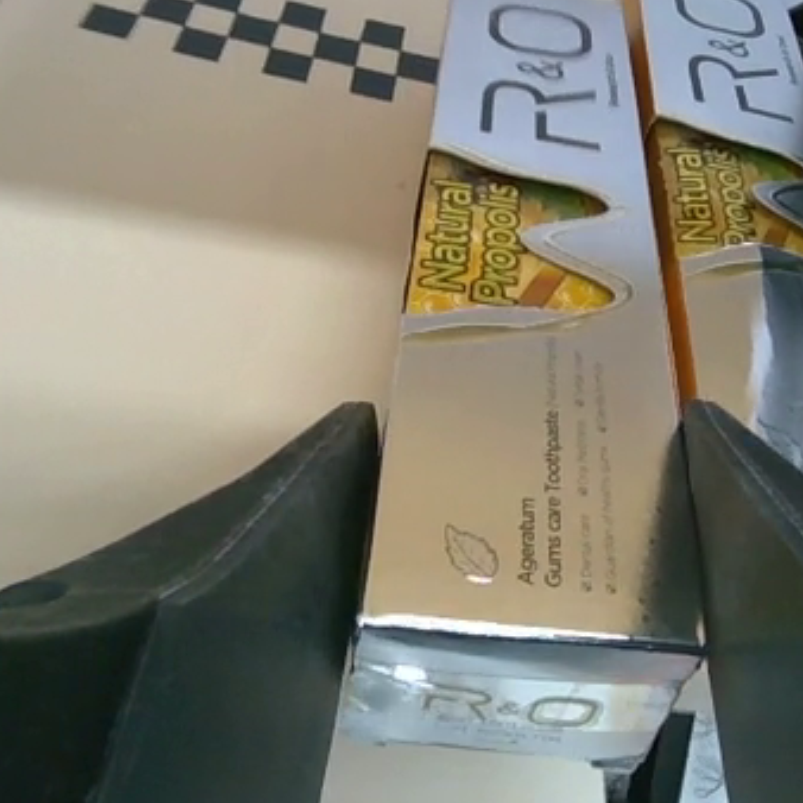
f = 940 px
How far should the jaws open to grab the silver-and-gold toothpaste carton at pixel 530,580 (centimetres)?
4.6
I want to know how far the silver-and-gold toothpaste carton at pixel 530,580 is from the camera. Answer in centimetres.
12.6
